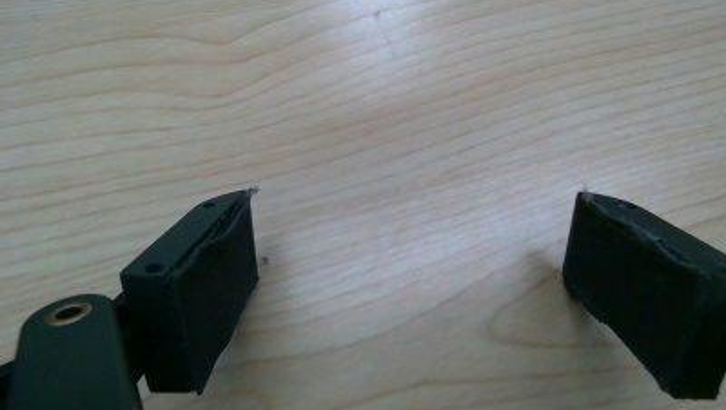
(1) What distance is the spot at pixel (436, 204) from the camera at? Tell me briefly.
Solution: Estimated at 11.4 cm.
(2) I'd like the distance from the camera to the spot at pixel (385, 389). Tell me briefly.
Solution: Close to 9.4 cm.
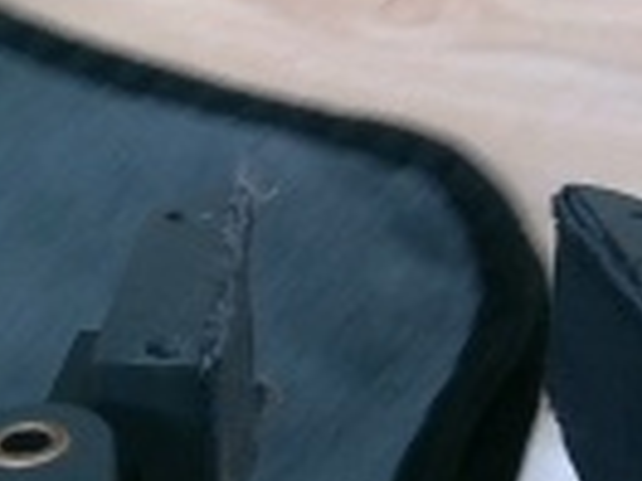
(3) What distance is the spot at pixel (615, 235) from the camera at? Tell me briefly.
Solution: Estimated at 9.0 cm.
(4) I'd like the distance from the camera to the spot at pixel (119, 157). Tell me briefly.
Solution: Close to 20.5 cm.
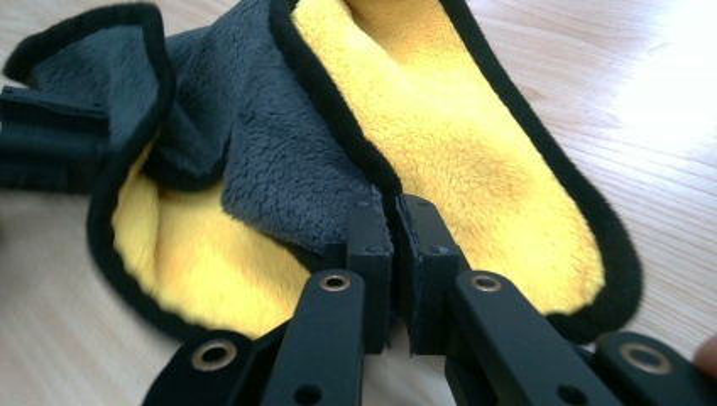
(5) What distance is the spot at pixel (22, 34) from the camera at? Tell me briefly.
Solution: Estimated at 27.2 cm.
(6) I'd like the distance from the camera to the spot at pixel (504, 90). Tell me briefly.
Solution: Close to 15.4 cm.
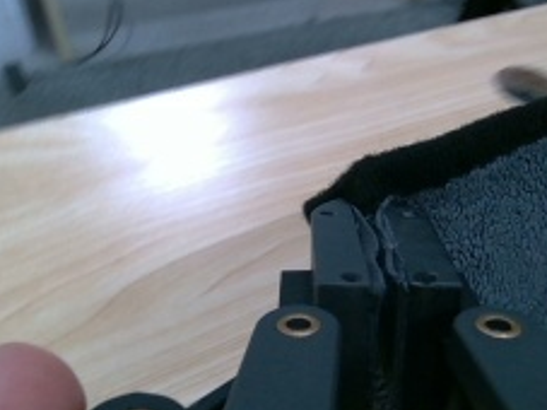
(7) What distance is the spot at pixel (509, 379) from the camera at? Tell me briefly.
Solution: Estimated at 5.8 cm.
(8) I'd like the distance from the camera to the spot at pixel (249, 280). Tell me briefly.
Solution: Close to 23.9 cm.
